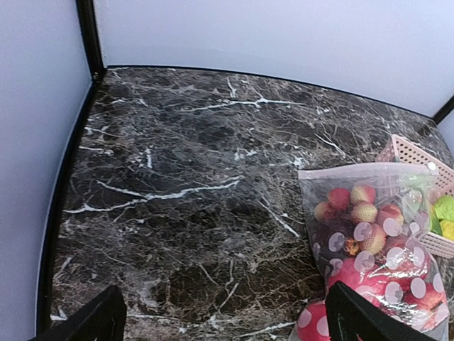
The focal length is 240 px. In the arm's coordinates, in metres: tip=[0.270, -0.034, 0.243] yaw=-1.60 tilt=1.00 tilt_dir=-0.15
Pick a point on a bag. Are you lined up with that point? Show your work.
Bag: pixel (367, 259)
Where the gripper would land if lowered vertically: (193, 308)
Error right in the image: about 0.187 m
Error up in the image: about 0.035 m
Image right, in the arm's axes = (cos(yaw), sin(yaw)) = (cos(-1.60), sin(-1.60)) = (-0.029, -1.000)
Image up, in the arm's axes = (-sin(yaw), cos(yaw)) = (1.000, -0.029)
Move = error right * image right + error up * image up = 0.187 * (-0.029, -1.000) + 0.035 * (1.000, -0.029) = (0.030, -0.188) m
Goal = tip + move = (0.270, -0.034) + (0.030, -0.188) = (0.300, -0.222) m
Distance to move = sqrt(0.030^2 + (-0.188)^2) = 0.190 m
Lined up (within 0.02 m)? 0.190 >= 0.02, so no
